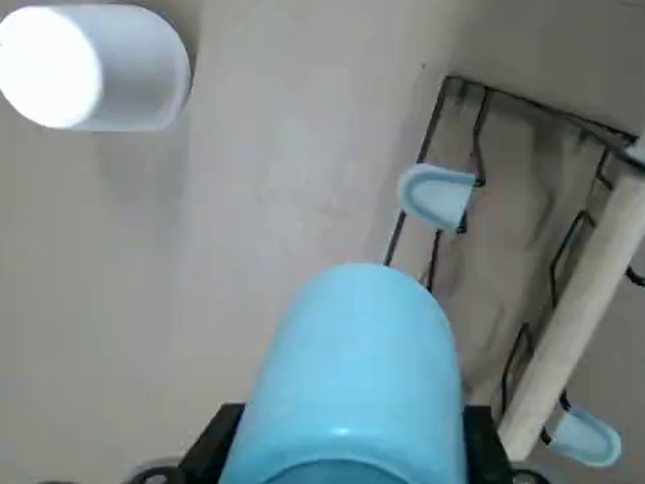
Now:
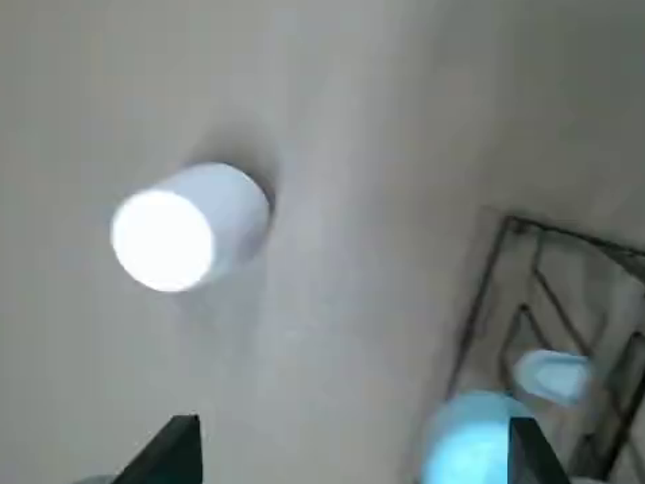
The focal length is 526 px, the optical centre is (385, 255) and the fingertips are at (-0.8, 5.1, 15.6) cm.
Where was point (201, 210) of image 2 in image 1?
[88, 34]
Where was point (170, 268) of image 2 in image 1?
[53, 100]
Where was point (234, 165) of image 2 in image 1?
[150, 8]
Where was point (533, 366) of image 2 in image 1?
[410, 182]
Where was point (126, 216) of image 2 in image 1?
[5, 31]
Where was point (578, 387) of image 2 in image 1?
[460, 210]
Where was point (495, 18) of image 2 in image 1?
out of view
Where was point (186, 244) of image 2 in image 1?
[71, 73]
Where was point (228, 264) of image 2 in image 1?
[133, 113]
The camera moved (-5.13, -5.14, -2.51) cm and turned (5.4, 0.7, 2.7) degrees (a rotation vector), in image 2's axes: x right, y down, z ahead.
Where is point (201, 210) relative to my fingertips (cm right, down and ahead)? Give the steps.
Match in image 1: (88, 34)
Lens distortion: small
Corrected for the turn = (88, 34) rotated by (-5.4, -0.7, -2.7) degrees = (81, 103)
Parallax in x = 81 − 201 = -120 px
Pixels from centre = 81 − 385 = -304 px
Depth = (focal length × move right − pixels from centre × move ahead) ÷ parallax = (526 × (-5.13) − (-304) × (-2.51)) ÷ (-120) = (-2698.38 − 763.04) ÷ (-120) = -3461.42 ÷ (-120) = 28.8 cm
Right of the camera = (x − centre x) × depth ÷ focal length = (201 − 385) × 28.8 ÷ 526 = -10.1 cm
Down from the camera = (y − centre y) × depth ÷ focal length = (210 − 255) × 28.8 ÷ 526 = -2.5 cm
From the fingertips = (right, down, depth) − fingertips = (-10.1, -2.5, 28.8) − (-0.8, 5.1, 15.6) = (-9.3, -7.6, 13.2) cm
Would closing now pinch that exact spot? no
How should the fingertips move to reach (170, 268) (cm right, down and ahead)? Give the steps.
Match in image 1: (53, 100)
Lens distortion: small
Corrected for the turn = (53, 100) rotated by (-5.4, -0.7, -2.7) degrees = (46, 167)
Parallax in x = 46 − 170 = -124 px
Pixels from centre = 46 − 385 = -339 px
Depth = (focal length × move right − pixels from centre × move ahead) ÷ parallax = (526 × (-5.13) − (-339) × (-2.51)) ÷ (-124) = (-2698.38 − 850.89) ÷ (-124) = -3549.27 ÷ (-124) = 28.6 cm
Right of the camera = (x − centre x) × depth ÷ focal length = (170 − 385) × 28.6 ÷ 526 = -11.7 cm
Down from the camera = (y − centre y) × depth ÷ focal length = (268 − 255) × 28.6 ÷ 526 = 0.7 cm
From the fingertips = (right, down, depth) − fingertips = (-11.7, 0.7, 28.6) − (-0.8, 5.1, 15.6) = (-10.9, -4.4, 13.0) cm
Would closing now pinch that exact spot? no
